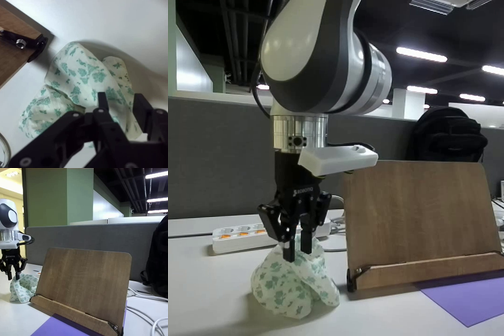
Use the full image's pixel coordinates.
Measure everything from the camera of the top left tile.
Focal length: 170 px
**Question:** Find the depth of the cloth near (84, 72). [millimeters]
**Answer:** Around 224 millimeters.

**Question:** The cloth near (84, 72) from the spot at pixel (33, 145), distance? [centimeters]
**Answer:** Around 14.4 centimeters.

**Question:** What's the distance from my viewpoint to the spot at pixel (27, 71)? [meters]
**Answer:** Around 0.275 meters.

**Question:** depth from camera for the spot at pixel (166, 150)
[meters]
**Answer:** Around 0.086 meters.

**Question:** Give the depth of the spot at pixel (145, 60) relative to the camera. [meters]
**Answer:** Around 0.260 meters.

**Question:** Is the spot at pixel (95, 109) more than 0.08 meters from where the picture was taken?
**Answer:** Yes.

